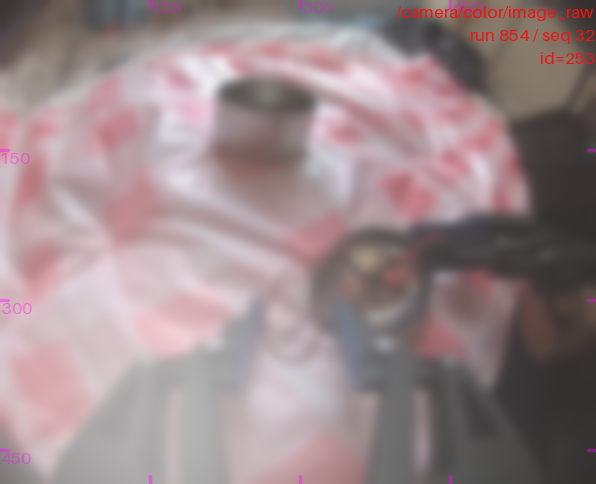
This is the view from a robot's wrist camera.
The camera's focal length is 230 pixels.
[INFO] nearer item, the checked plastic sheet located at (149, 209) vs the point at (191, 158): the checked plastic sheet located at (149, 209)
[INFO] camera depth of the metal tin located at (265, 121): 15.7 cm
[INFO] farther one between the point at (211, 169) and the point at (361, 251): the point at (211, 169)
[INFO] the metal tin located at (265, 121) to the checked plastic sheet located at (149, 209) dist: 10.9 cm
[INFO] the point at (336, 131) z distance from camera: 24.0 cm
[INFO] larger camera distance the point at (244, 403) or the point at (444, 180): the point at (444, 180)
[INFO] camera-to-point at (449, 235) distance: 13.3 cm
